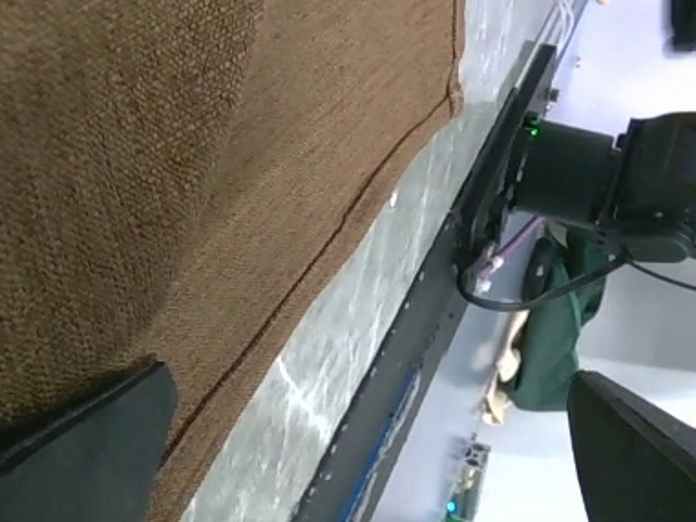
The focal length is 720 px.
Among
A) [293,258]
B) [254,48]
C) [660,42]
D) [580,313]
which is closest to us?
[254,48]

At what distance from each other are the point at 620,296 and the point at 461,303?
67.3 centimetres

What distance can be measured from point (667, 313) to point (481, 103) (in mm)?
786

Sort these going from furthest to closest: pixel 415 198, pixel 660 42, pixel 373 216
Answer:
1. pixel 660 42
2. pixel 415 198
3. pixel 373 216

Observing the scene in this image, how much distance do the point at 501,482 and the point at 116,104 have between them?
1.082 metres

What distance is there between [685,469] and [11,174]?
0.100 metres

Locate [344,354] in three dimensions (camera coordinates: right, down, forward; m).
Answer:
(-0.001, 0.037, 0.280)

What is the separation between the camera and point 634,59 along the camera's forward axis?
0.702m

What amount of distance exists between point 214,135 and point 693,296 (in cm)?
99.9

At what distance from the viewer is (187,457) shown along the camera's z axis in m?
0.170

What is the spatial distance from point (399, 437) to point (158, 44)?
1.041 ft

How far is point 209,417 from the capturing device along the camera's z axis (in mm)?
175

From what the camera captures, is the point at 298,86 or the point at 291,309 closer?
the point at 298,86

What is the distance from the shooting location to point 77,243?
0.119 m

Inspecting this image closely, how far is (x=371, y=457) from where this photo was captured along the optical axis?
359 mm

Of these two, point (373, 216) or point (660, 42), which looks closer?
point (373, 216)

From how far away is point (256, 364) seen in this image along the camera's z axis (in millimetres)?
192

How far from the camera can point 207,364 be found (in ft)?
0.566

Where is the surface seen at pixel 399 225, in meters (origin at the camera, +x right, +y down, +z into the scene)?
(0.022, -0.015, 0.302)

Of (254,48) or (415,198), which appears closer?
(254,48)

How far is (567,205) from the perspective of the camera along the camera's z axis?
450 millimetres

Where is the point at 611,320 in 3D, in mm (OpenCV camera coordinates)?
(411, 93, 1091)

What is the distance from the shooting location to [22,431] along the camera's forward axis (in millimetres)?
103
